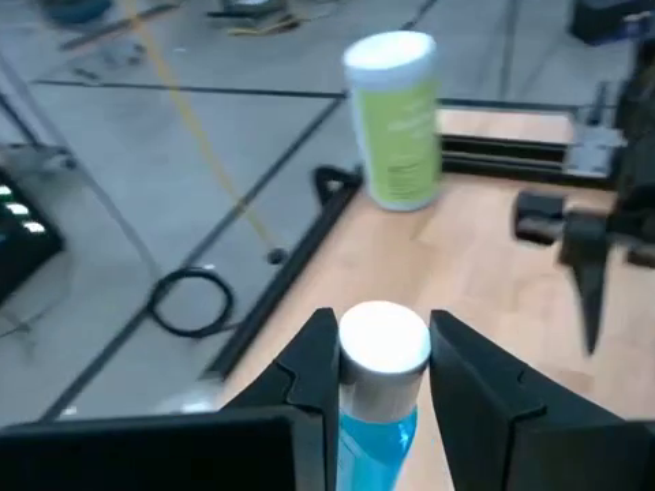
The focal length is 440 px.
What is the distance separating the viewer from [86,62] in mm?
4424

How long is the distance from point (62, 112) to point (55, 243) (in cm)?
191.9

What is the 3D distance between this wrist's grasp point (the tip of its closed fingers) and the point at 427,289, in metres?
0.420

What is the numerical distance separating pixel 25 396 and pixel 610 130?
1983mm

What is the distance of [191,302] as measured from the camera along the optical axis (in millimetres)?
1788

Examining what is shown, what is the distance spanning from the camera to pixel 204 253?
79.28 inches

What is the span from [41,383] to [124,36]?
4.218 metres

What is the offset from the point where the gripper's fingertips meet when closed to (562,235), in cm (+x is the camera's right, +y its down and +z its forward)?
(14.4, -2.7, 18.2)

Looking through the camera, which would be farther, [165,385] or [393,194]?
[165,385]

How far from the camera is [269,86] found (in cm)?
318.6

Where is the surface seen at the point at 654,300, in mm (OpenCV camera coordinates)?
(336, 57, 435)

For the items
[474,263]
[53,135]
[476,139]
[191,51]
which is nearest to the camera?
[474,263]

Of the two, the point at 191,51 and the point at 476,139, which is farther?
the point at 191,51

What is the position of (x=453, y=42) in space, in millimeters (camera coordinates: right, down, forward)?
(886, -1417, 3054)

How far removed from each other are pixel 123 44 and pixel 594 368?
5.255 metres

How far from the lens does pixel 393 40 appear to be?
1.719ft

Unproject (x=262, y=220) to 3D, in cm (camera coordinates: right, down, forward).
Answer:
(-30.0, -11.8, 208.9)

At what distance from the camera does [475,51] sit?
9.447 feet

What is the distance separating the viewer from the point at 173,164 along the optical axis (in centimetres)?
268.4

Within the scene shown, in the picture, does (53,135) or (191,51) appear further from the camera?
(191,51)

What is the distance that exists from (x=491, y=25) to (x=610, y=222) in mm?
3400

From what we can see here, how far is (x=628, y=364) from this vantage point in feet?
1.300

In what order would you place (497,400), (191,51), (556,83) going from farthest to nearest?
(191,51), (556,83), (497,400)

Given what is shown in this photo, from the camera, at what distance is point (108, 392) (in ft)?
5.193

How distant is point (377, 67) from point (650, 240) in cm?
32.9

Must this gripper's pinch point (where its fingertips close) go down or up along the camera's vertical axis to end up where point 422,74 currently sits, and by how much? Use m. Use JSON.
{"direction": "up", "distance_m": 0.214}

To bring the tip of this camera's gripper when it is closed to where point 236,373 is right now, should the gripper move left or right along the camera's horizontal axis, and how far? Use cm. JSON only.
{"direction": "left", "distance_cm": 11.5}
